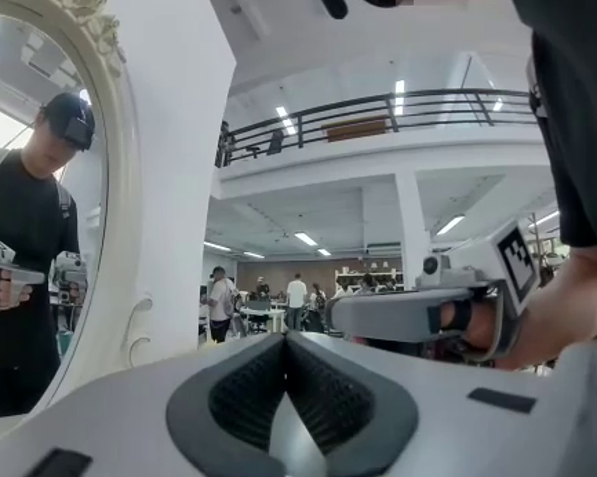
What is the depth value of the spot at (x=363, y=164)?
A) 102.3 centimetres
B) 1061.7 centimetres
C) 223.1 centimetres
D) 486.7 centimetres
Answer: C
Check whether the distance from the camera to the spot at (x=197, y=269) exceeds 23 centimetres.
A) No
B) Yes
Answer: B
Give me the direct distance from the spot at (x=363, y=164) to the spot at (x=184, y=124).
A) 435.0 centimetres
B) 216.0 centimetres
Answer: B
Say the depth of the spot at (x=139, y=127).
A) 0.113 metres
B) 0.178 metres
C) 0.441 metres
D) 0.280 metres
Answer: D
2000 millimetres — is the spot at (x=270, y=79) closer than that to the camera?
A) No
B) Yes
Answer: A
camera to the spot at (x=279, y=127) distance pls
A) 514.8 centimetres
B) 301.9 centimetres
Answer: B
